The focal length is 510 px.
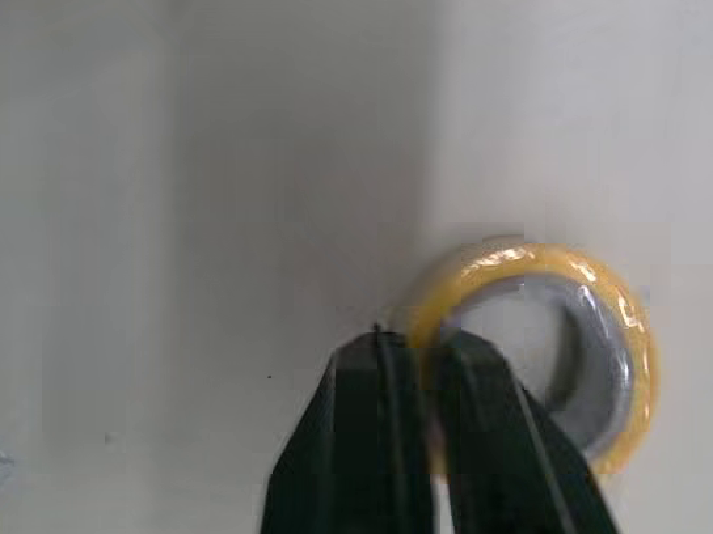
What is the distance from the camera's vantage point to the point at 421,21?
0.304 ft

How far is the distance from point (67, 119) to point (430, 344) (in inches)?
3.08

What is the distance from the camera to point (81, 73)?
3.72 inches

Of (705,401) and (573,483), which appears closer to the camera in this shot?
(573,483)

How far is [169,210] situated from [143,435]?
1.82 inches

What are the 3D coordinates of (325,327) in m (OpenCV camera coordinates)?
(-0.006, 0.012, 0.101)

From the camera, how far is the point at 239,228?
9.8cm

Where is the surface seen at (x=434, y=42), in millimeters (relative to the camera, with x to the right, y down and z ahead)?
(14, -41, 93)

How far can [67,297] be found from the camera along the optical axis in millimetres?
101

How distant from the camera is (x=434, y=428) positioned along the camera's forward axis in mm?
92

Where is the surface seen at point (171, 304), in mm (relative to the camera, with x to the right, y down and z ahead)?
(-36, 7, 101)

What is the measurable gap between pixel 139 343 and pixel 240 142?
0.04 meters

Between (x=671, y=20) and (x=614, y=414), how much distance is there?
74mm

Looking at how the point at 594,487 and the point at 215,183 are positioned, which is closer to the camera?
the point at 594,487

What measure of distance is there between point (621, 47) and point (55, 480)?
0.462ft

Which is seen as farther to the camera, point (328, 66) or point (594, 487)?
point (328, 66)

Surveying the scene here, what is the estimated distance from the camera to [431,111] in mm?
95

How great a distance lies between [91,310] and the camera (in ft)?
0.33

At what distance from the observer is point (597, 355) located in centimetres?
9.6

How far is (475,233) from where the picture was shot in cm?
9.8
